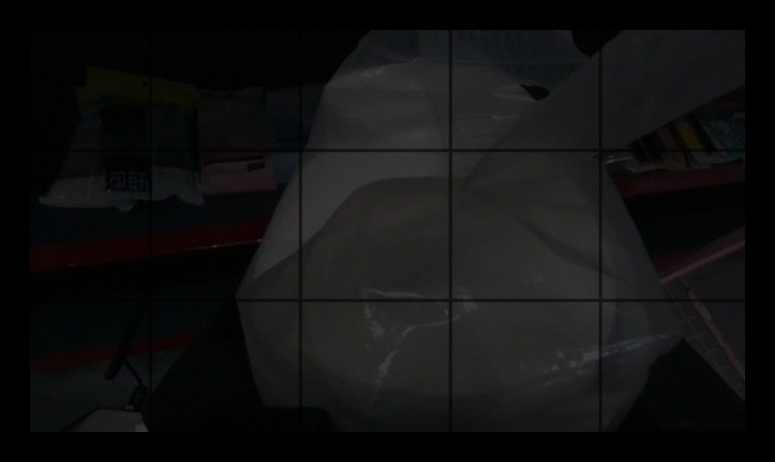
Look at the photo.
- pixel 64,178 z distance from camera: 616 mm
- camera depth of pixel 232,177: 639 mm
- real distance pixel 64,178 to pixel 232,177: 248 mm
